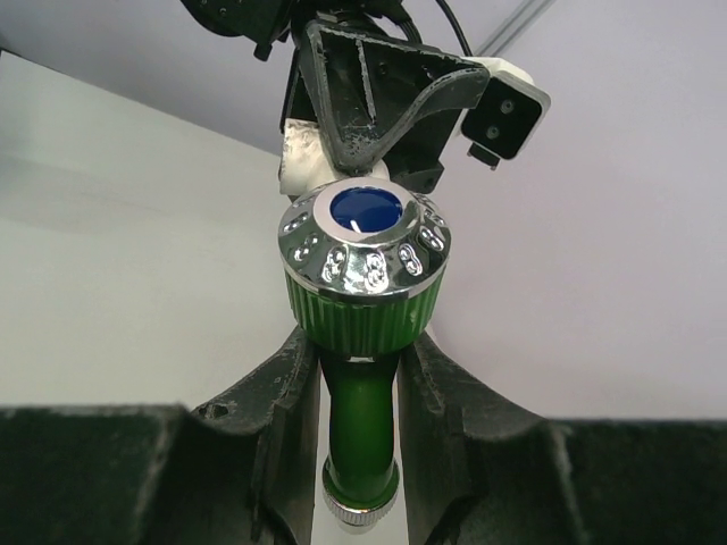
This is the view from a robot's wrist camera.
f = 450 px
What's the depth to the spot at column 334, row 32? A rough figure will do. Answer in a sentence.
Relative to the camera, the spot at column 334, row 32 sits at a depth of 0.20 m.
Which has the larger distance to the camera, the spot at column 401, row 253 or the spot at column 574, row 44? Answer in a sentence.
As for the spot at column 401, row 253 and the spot at column 574, row 44, the farther away is the spot at column 574, row 44.
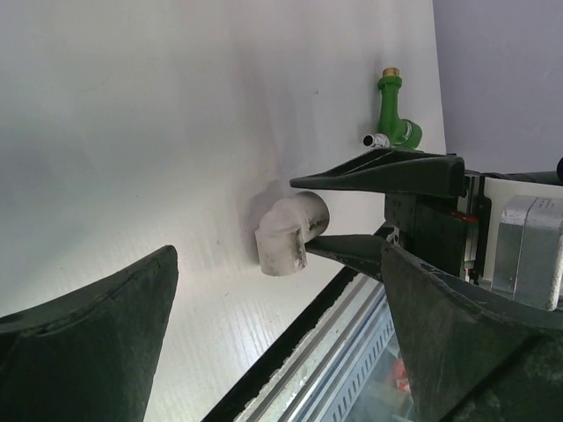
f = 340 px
What's the depth to the spot at column 354, row 252? A rough figure will do. Answer in a sentence.
Relative to the camera, the spot at column 354, row 252 sits at a depth of 0.24 m.
Which has the larger distance to the camera, the spot at column 331, row 186 or the spot at column 87, row 311? Answer in a sentence.
As for the spot at column 331, row 186 and the spot at column 87, row 311, the farther away is the spot at column 331, row 186.
